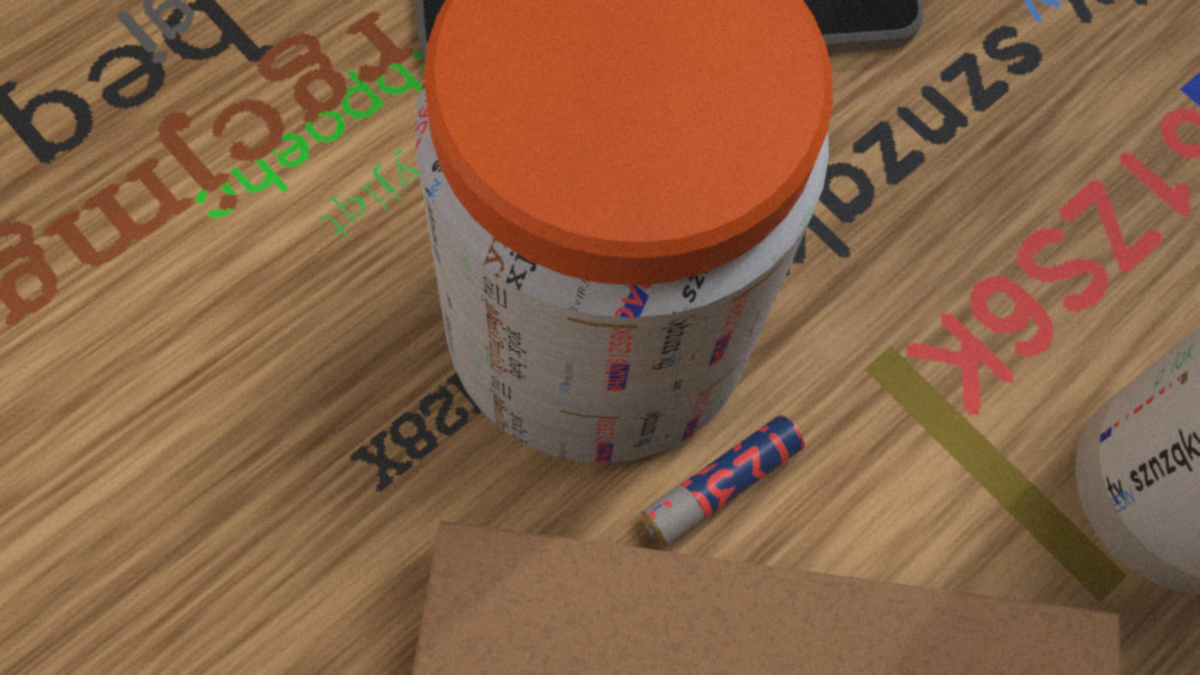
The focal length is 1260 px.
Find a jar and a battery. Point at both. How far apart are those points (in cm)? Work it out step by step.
Jar: at (616, 205), depth ~ 21.3 cm
Battery: at (723, 480), depth ~ 30.6 cm
Gap in the image plane ~ 6.3 cm
Depth gap = 30.6 - 21.3 = 9.3 cm
Straight-line distance = sqrt(gap in the image plane**2 + depth gap**2) = sqrt(6.3**2 + 9.3**2) = 11.2 cm
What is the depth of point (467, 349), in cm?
28.3
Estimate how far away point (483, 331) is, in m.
0.260
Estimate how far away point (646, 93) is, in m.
0.221
